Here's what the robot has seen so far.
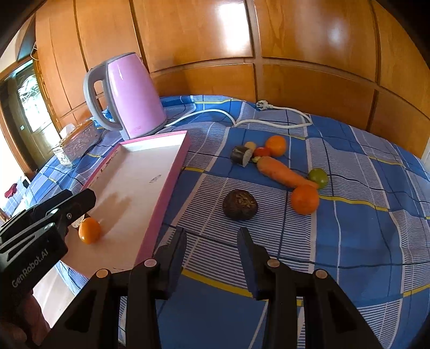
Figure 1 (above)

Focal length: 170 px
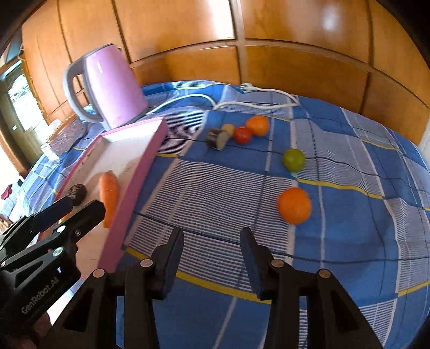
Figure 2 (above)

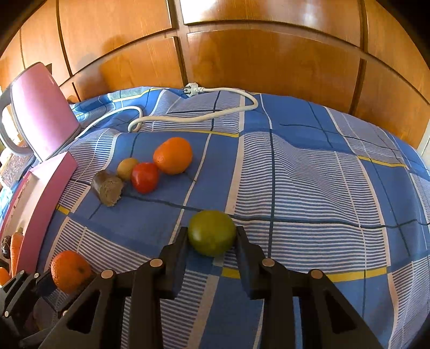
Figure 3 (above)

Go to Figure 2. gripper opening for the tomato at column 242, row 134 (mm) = 30
